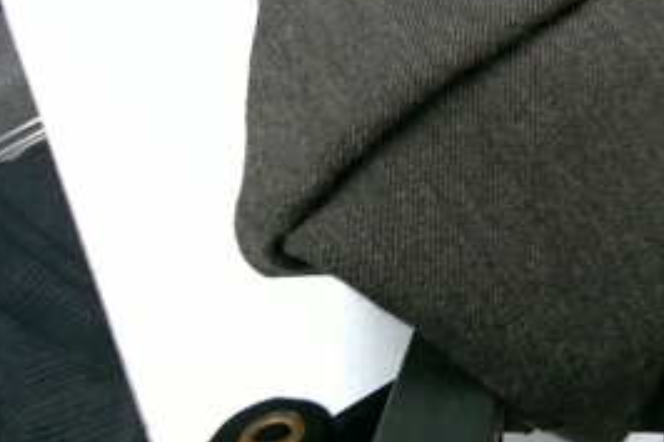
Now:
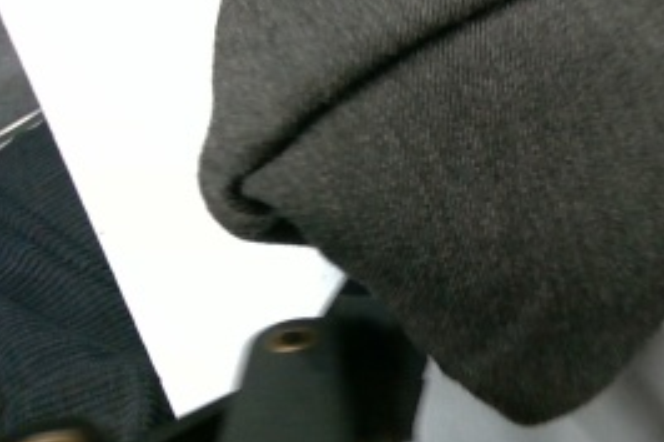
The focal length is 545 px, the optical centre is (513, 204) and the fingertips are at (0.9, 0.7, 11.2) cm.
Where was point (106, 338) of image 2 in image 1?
[103, 359]
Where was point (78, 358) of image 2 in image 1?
[76, 380]
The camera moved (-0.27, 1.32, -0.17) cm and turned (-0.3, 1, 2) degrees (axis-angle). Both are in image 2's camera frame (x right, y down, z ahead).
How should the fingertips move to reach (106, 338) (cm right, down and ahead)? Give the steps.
Match in image 1: (103, 359)
Lens distortion: small
Corrected for the turn = (103, 359) rotated by (0.3, -1, -2) degrees = (94, 373)
Parallax in y = 373 - 338 = 35 px
Pixels from centre = 373 - 204 = 169 px
Depth = (focal length * move down - pixels from centre * move ahead) / parallax = (545 * 1.32 - 169 * (-0.17)) / 35 = (719.4 - (-28.73)) / 35 = 748.13 / 35 = 21.4 cm
Right of the camera ≈ -16.2 cm
Down from the camera ≈ 5.3 cm
Offset = (right, down, depth) - fingertips = (-16.2, 5.3, 21.4) - (0.9, 0.7, 11.2) = (-17.1, 4.6, 10.2) cm
Would closing now pinch that exact spot? no
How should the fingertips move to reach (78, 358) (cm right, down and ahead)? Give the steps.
Match in image 1: (76, 380)
Lens distortion: small
Corrected for the turn = (76, 380) rotated by (0.3, -1, -2) degrees = (67, 395)
Parallax in y = 395 - 358 = 37 px
Pixels from centre = 395 - 204 = 191 px
Depth = (focal length * move down - pixels from centre * move ahead) / parallax = (545 * 1.32 - 191 * (-0.17)) / 37 = (719.4 - (-32.47)) / 37 = 751.87 / 37 = 20.3 cm
Right of the camera ≈ -16.4 cm
Down from the camera ≈ 5.8 cm
Offset = (right, down, depth) - fingertips = (-16.4, 5.8, 20.3) - (0.9, 0.7, 11.2) = (-17.3, 5.1, 9.1) cm
Would closing now pinch that exact spot? no
